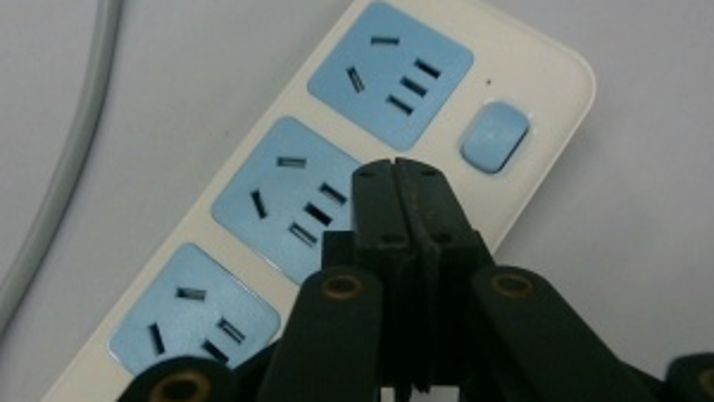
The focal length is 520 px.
Q: If you measured the blue switch at pixel column 493, row 136 with a tape, what would you get along its longest side?
A: Maybe 1.8 centimeters.
Q: In this picture, how far from the camera is the blue switch at pixel column 493, row 136?
A: I'd estimate 13.0 centimeters.
Q: Straight-line distance, the cream power strip at pixel column 512, row 60 to the blue switch at pixel column 493, row 136?
A: About 2.2 centimeters, straight-line.
Q: What's the minimum gripper opening that fits around the blue switch at pixel column 493, row 136?
A: I'd put it at 1.2 centimeters.
Q: Depth reading at the cream power strip at pixel column 512, row 60?
A: I'd estimate 13.6 centimeters.
